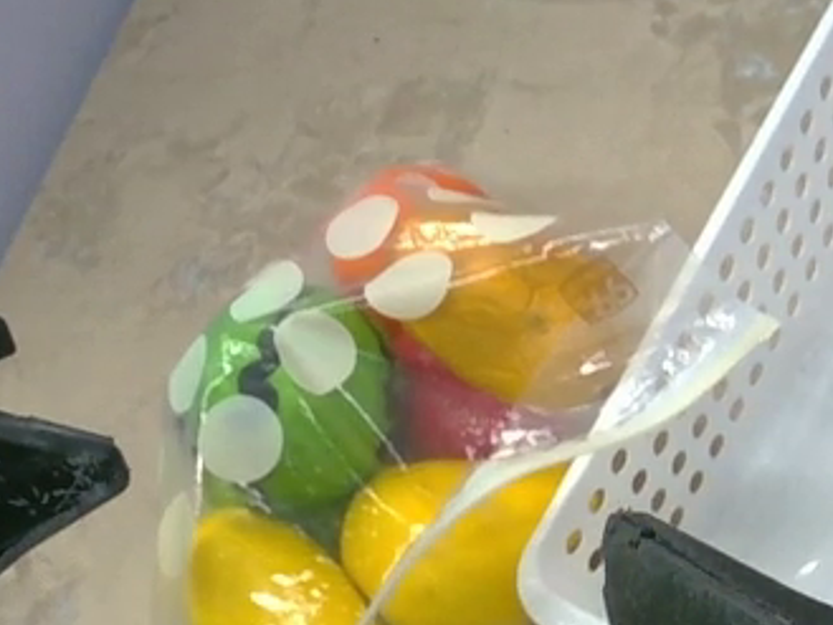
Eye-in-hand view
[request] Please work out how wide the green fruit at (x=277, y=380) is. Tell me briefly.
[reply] Something like 2.8 in.
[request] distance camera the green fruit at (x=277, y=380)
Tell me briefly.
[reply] Somewhere near 14.4 in.
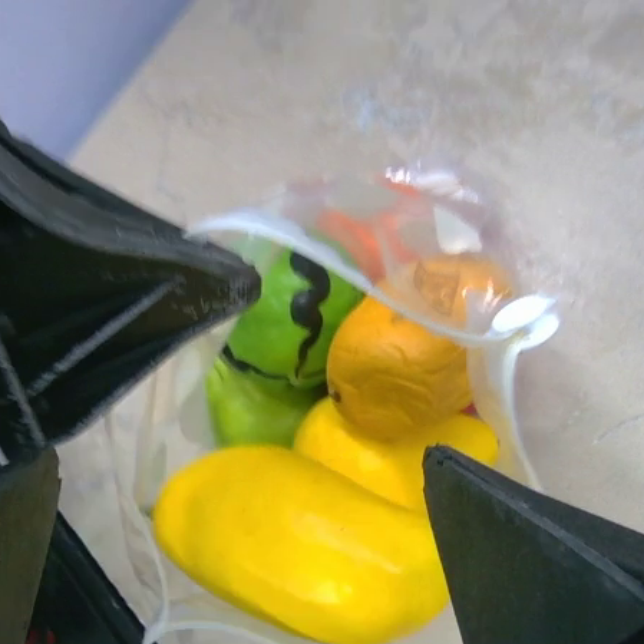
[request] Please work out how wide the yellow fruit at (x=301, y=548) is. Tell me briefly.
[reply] Something like 2.3 in.
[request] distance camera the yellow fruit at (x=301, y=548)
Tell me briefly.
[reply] Somewhere near 8.7 in.
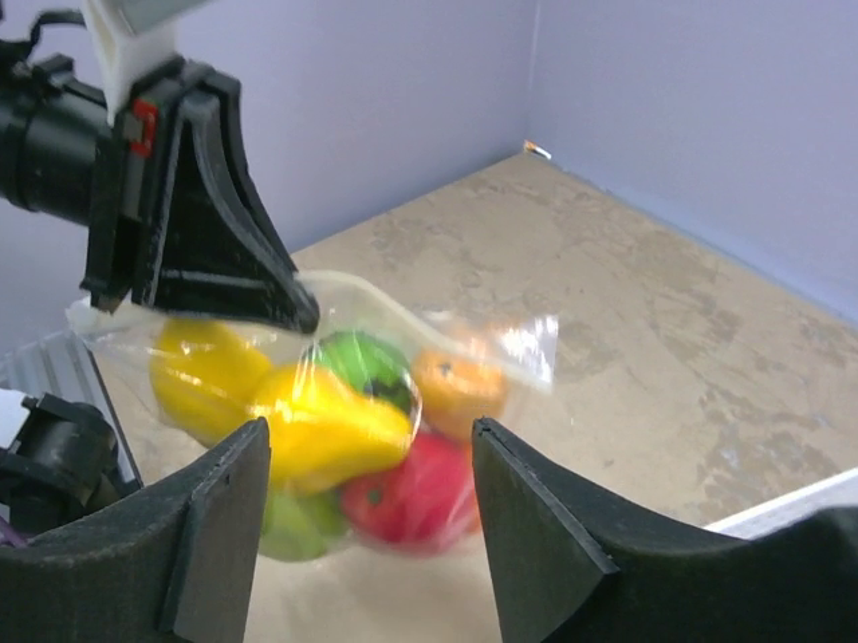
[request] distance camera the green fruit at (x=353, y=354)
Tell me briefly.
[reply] Somewhere near 11.7 in.
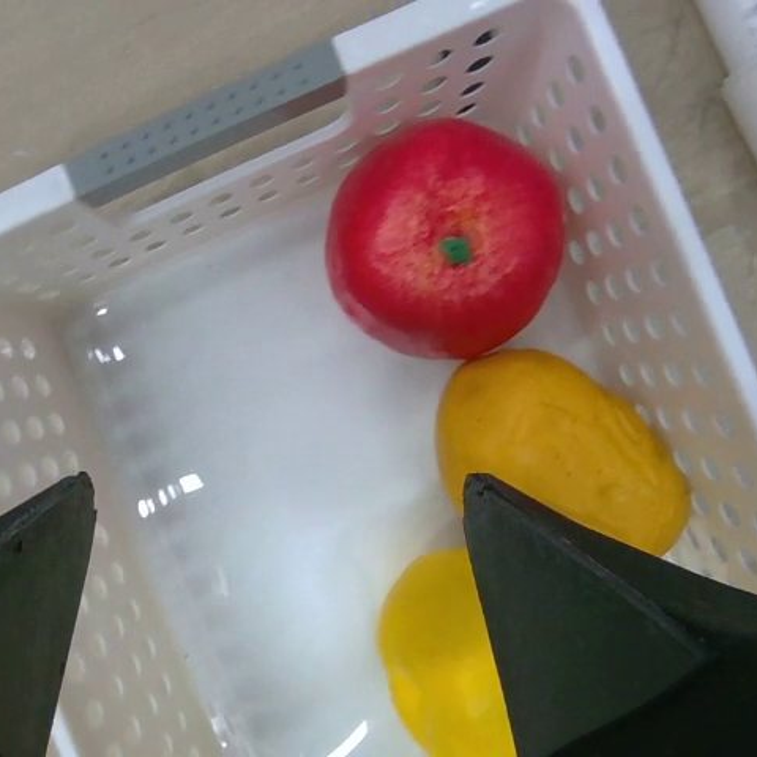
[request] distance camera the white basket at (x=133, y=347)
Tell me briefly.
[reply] Somewhere near 10.6 in.
